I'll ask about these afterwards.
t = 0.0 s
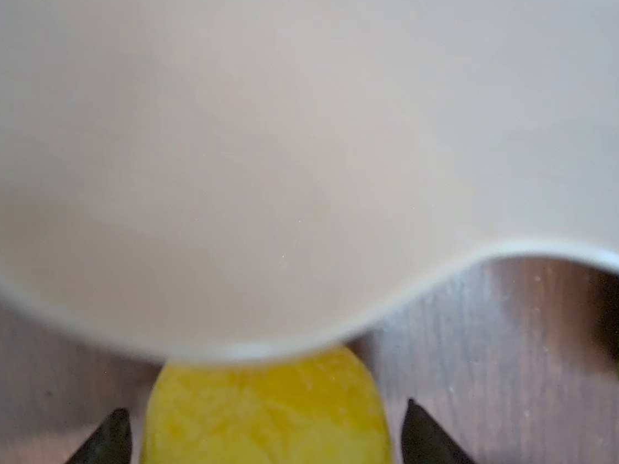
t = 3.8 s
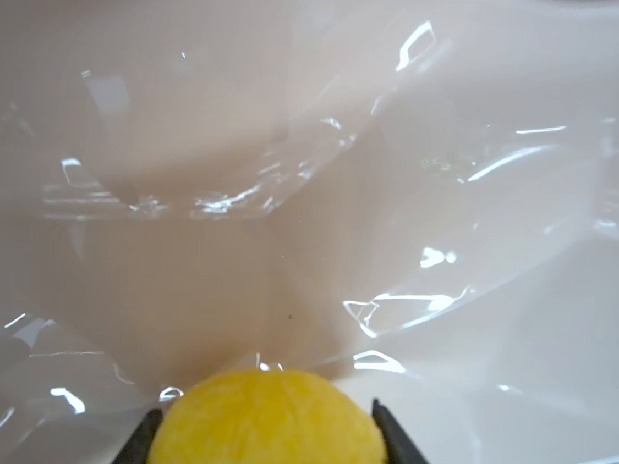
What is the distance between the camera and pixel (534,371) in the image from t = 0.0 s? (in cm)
12.1

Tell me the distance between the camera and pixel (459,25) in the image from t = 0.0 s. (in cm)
7.3

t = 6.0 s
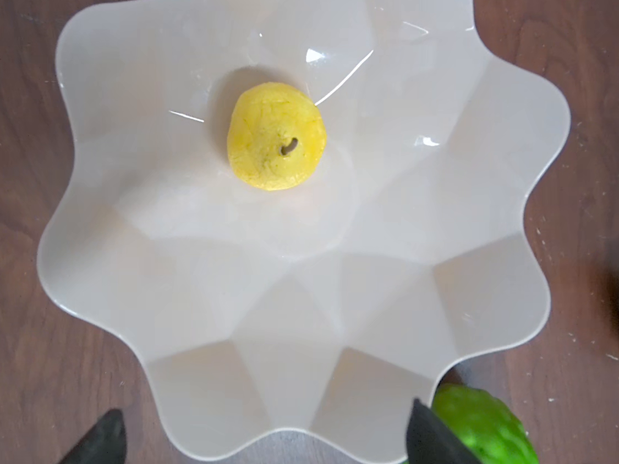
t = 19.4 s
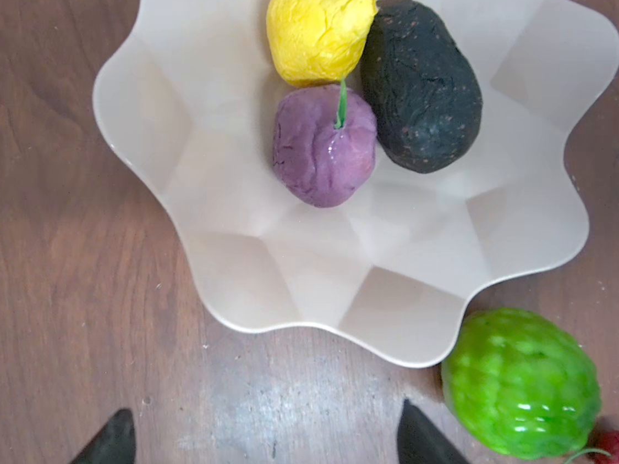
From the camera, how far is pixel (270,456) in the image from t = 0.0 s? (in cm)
6.7

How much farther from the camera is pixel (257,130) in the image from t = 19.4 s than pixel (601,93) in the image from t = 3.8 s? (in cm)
14.3

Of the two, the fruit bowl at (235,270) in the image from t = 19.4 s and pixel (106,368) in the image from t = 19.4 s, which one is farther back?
pixel (106,368) in the image from t = 19.4 s

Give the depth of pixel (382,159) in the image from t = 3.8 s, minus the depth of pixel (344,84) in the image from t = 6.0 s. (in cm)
-16.0

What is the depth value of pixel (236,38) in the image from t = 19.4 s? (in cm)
20.2

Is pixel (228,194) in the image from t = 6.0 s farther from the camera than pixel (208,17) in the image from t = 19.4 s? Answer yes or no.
Yes

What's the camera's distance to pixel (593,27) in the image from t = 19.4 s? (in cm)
22.4

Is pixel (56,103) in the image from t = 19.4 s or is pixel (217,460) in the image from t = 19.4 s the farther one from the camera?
pixel (217,460) in the image from t = 19.4 s

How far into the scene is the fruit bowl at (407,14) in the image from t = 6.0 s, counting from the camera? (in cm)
21.0

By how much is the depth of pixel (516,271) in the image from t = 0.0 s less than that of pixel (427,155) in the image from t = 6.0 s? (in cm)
12.8

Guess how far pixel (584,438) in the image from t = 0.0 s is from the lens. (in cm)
13.3

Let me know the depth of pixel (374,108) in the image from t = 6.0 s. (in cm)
23.4

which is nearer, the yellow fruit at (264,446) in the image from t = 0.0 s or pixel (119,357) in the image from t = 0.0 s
yellow fruit at (264,446) in the image from t = 0.0 s

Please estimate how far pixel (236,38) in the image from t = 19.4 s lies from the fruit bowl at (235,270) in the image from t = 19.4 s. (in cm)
12.4

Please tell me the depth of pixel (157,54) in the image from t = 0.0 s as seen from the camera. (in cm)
7.3

